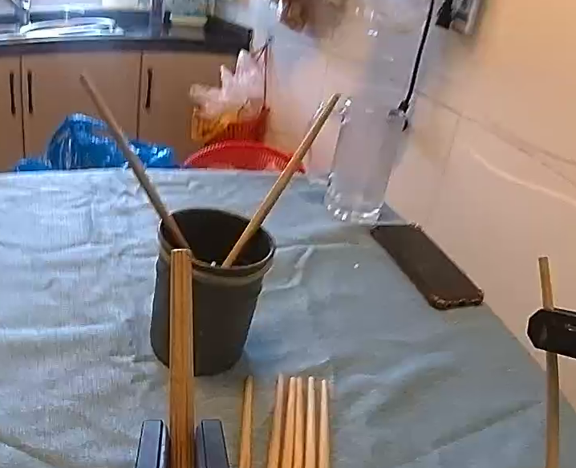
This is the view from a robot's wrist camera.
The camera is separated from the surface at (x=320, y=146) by 46 in.
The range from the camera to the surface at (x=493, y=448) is 14 in.
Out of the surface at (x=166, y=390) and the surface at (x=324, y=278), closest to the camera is the surface at (x=166, y=390).
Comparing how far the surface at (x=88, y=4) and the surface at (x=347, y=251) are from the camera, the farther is the surface at (x=88, y=4).
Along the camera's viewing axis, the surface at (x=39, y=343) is 13 in out.
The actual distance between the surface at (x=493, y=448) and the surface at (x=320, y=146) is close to 36 in.
